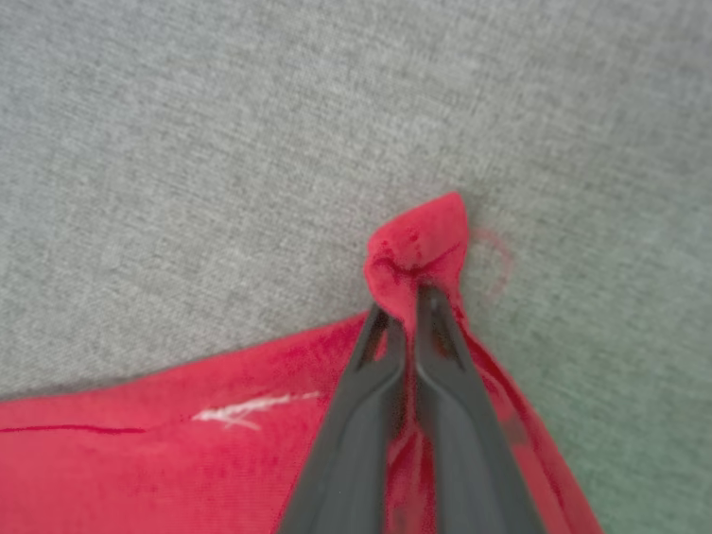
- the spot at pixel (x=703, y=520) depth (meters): 0.090
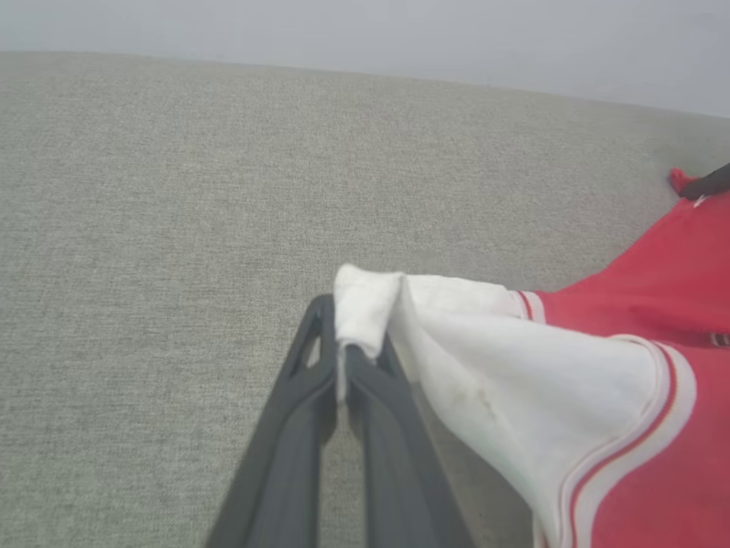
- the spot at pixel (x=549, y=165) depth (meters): 0.336
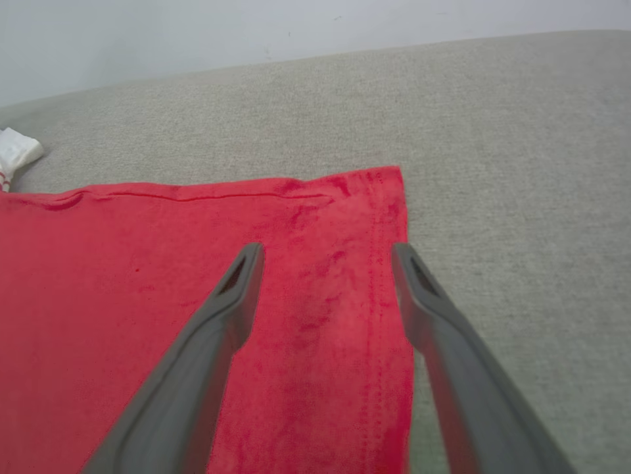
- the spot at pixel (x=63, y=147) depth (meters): 0.273
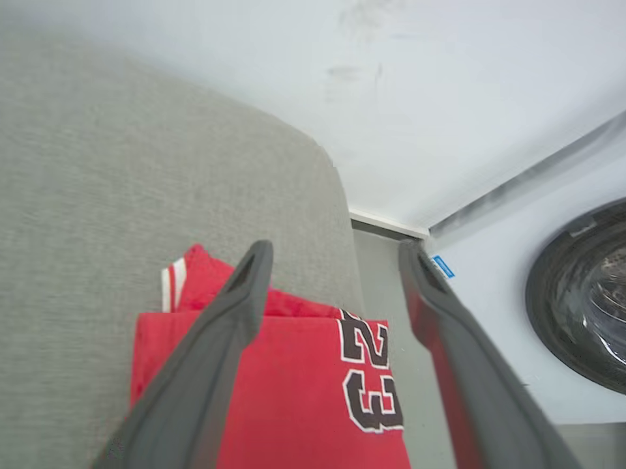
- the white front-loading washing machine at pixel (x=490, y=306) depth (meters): 0.731
